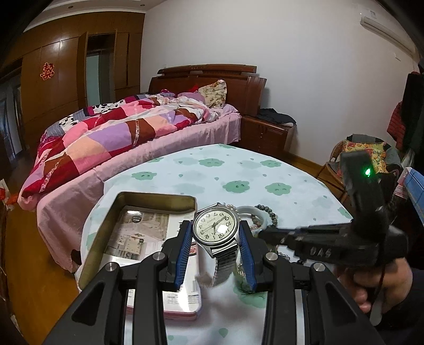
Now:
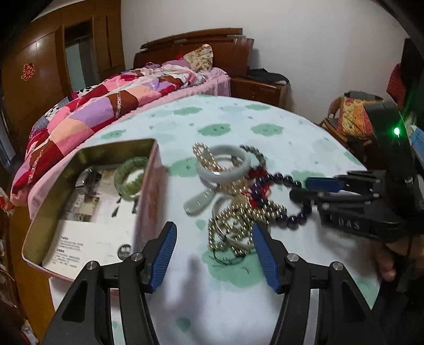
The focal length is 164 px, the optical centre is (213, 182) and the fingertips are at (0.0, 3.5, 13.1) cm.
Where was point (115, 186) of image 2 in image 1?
[157, 231]
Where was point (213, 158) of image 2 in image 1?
[238, 216]
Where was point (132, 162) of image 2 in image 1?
[172, 211]
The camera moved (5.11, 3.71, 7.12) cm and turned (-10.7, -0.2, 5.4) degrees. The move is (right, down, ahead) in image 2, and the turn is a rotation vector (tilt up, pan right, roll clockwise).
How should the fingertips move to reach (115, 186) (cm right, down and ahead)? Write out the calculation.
Same point in image 1: (157, 231)
Lens distortion: too large to triangulate
Estimated depth ≈ 19.1 cm
Right of the camera ≈ -13.3 cm
Down from the camera ≈ 0.5 cm
Offset = (right, down, depth) − fingertips = (-13.3, 0.5, 19.1) − (0.0, 3.5, 13.1) = (-13.3, -3.0, 6.0) cm
Would closing now pinch that exact spot? no
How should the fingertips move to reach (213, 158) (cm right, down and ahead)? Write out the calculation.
Same point in image 1: (238, 216)
Lens distortion: small
With the camera's turn undone = (238, 216) rotated by (10.7, 0.2, -5.4) degrees = (240, 182)
Parallax in x = 240 − 213 = 27 px
Pixels from centre = 240 − 213 = 27 px
Depth = (focal length × move right − pixels from centre × move ahead) ÷ parallax = (164 × 5.11 − 27 × 7.12) ÷ 27 = (838.04 − 192.24) ÷ 27 = 645.8 ÷ 27 = 23.9 cm
Right of the camera = (x − centre x) × depth ÷ focal length = (213 − 213) × 23.9 ÷ 164 = 0.0 cm
Down from the camera = (y − centre y) × depth ÷ focal length = (158 − 182) × 23.9 ÷ 164 = -3.5 cm
Offset = (right, down, depth) − fingertips = (0.0, -3.5, 23.9) − (0.0, 3.5, 13.1) = (0.0, -7.0, 10.8) cm
Would closing now pinch that exact spot? no
